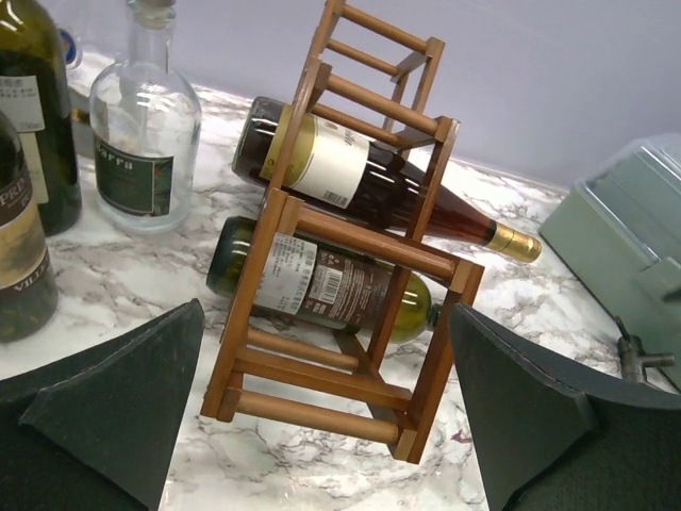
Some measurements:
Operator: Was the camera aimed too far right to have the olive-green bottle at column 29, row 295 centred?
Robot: yes
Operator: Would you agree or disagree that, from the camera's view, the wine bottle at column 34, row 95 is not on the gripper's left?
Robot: disagree
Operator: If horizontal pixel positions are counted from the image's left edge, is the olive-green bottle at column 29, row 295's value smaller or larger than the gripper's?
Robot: smaller
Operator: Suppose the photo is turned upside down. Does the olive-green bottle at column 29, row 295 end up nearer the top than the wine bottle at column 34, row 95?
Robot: yes
